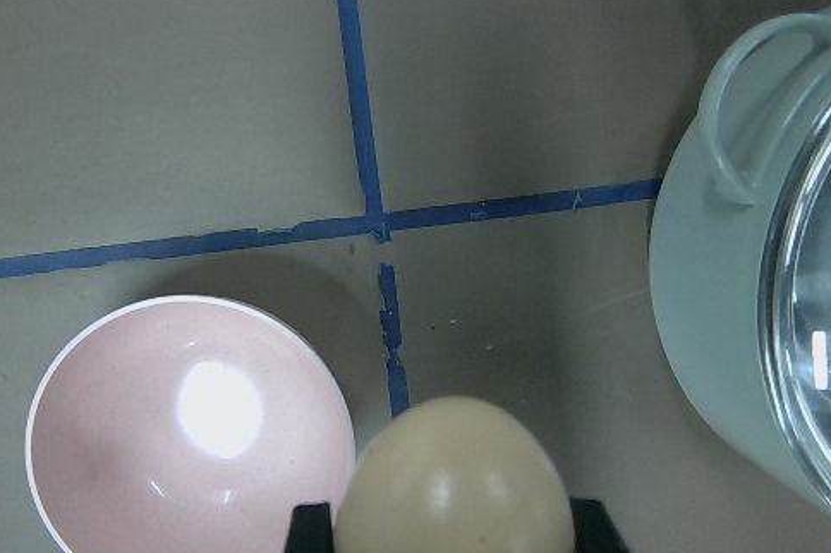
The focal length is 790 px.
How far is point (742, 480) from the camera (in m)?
0.44
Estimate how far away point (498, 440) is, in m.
0.15
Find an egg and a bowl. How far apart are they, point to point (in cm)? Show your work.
Egg: pixel (454, 531), depth ≈ 13.6 cm
Bowl: pixel (186, 419), depth ≈ 41.9 cm
Gap across the image ≈ 12.3 cm
Depth gap = 41.9 - 13.6 = 28.3 cm
Distance = √(gap across the image² + depth gap²) = √(12.3² + 28.3²) = 30.9 cm
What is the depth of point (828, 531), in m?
0.44
